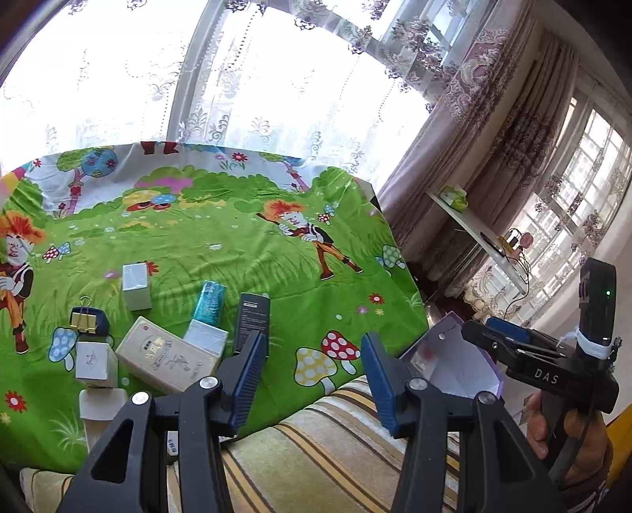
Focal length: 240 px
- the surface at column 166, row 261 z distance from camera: 12.8 inches
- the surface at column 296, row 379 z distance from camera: 11.1 inches
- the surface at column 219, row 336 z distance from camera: 9.5 inches
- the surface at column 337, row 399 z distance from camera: 9.6 inches
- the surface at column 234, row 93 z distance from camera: 20.3 inches
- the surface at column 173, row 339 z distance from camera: 8.1 inches
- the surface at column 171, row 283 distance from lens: 11.9 inches
